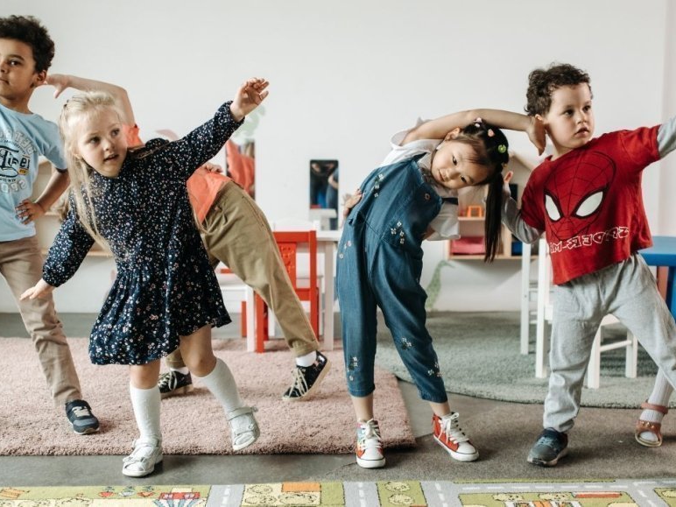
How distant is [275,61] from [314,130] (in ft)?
1.52

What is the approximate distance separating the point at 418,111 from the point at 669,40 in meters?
1.53

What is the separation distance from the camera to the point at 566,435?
6.10 feet

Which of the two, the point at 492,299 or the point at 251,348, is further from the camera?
the point at 492,299

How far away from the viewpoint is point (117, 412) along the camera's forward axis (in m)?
2.21

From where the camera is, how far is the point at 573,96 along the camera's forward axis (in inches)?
67.3

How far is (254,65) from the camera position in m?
4.19

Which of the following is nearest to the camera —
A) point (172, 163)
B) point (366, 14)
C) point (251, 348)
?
point (172, 163)

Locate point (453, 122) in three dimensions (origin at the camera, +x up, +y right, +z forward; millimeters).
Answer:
(321, 281, 1725)

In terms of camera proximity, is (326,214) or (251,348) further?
(326,214)

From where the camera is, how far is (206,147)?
1657 mm

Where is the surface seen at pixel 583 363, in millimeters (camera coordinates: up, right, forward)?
(-286, 637, 1835)

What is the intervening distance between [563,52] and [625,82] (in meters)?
0.41

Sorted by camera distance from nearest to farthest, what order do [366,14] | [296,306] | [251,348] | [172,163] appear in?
1. [172,163]
2. [296,306]
3. [251,348]
4. [366,14]

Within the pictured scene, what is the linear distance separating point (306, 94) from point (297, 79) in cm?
10

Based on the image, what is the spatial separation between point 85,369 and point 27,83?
3.94 ft

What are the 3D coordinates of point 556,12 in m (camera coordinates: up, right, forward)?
(1.42, 1.29, 4.17)

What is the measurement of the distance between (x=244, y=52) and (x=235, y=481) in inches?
120

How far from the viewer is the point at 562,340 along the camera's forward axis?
6.04ft

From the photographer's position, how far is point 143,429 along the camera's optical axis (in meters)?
1.77

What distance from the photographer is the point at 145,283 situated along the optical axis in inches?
66.0

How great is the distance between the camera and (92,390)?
2.47 metres
